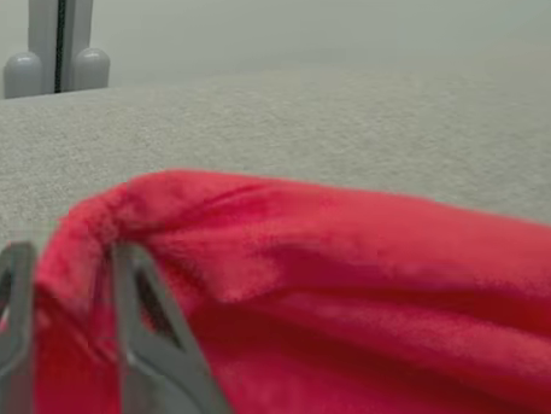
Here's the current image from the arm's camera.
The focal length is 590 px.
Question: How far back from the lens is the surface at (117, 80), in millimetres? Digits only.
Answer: 638

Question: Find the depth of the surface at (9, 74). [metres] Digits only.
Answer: 0.555

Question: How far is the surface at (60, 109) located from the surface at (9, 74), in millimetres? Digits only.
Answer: 347

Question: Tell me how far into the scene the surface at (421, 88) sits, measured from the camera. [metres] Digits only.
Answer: 0.367

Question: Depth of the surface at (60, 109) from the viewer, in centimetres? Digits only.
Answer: 26.4

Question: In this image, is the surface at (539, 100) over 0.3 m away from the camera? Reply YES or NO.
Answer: YES

